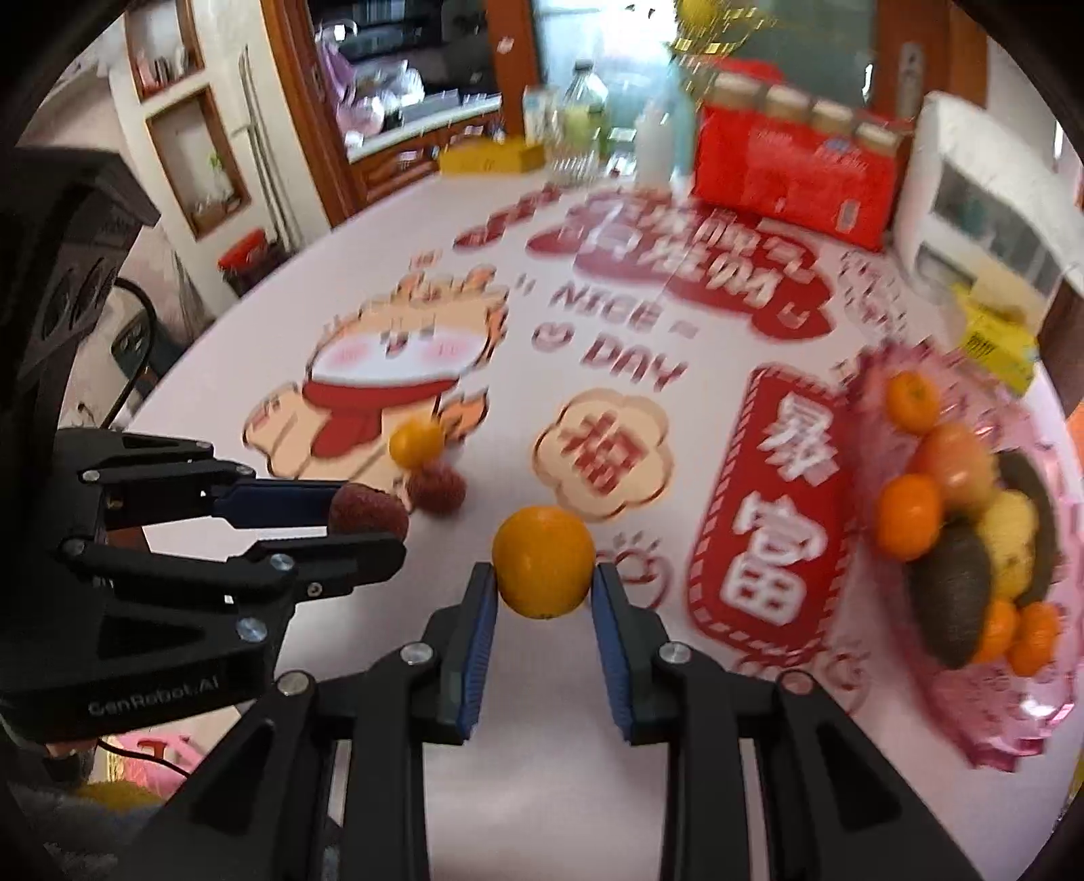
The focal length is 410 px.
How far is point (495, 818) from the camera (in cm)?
13.8
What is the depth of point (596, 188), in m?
0.497
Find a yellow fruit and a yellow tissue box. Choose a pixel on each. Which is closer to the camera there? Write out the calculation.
Yellow fruit: pixel (543, 549), depth ~ 11.0 cm
Yellow tissue box: pixel (475, 157), depth ~ 56.3 cm
Compare the depths: 11.0 < 56.3
Closer to the camera: yellow fruit
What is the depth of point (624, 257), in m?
0.369
